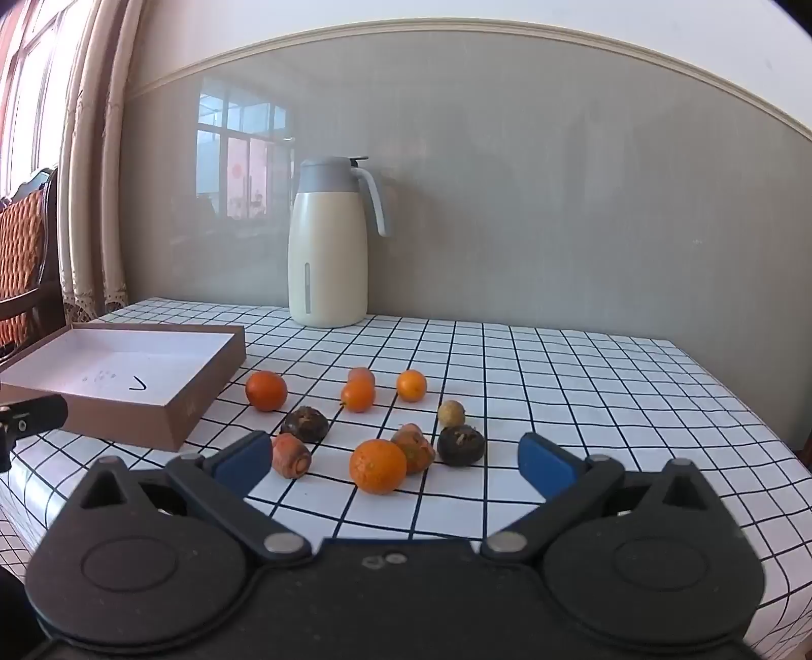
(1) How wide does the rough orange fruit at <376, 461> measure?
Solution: 4.0 centimetres
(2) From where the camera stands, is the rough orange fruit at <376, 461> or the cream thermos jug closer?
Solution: The rough orange fruit
